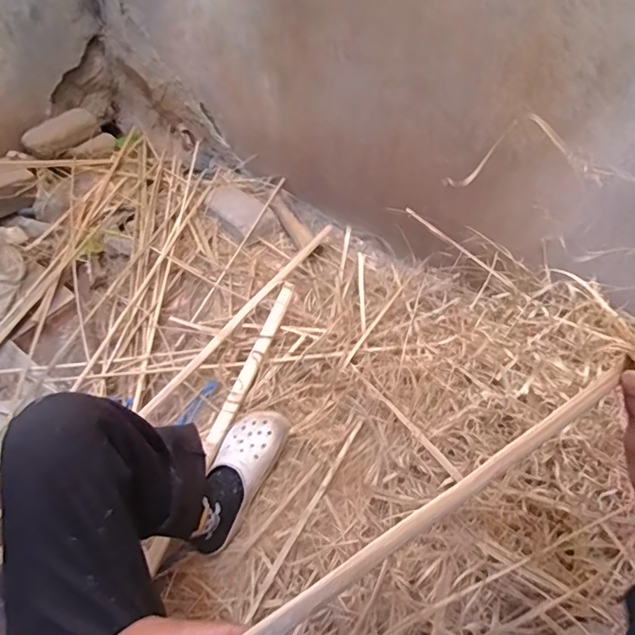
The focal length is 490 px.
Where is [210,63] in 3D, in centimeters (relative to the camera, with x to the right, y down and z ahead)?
(-26.7, -63.6, 122.2)

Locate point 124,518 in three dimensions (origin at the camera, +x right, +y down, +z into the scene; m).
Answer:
(-0.195, 0.203, 0.493)

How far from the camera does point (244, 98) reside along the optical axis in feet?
4.024

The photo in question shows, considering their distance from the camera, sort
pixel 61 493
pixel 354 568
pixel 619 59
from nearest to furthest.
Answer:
pixel 354 568, pixel 61 493, pixel 619 59

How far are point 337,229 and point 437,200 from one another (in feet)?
1.181

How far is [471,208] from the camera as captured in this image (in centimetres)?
96.2

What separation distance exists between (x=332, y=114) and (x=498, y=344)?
59.1cm

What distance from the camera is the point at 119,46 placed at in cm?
142.7

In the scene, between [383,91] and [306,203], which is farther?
[306,203]

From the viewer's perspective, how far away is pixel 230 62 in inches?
46.14

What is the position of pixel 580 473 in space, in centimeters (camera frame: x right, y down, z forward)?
(40.6, 24.0, 75.5)

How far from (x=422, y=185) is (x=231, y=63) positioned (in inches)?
22.05

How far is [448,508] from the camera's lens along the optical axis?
0.303 meters

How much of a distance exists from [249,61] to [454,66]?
53.0 cm

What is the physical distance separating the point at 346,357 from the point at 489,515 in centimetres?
37.8

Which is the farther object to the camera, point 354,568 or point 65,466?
point 65,466

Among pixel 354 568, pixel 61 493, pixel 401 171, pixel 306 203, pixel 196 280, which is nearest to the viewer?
pixel 354 568

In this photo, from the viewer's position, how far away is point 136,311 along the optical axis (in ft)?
3.645

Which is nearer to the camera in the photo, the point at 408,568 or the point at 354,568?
the point at 354,568

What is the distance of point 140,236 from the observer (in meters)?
1.270

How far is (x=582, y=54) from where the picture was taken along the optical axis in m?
0.677

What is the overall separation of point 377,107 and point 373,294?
0.397 meters

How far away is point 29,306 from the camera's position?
1.102 metres
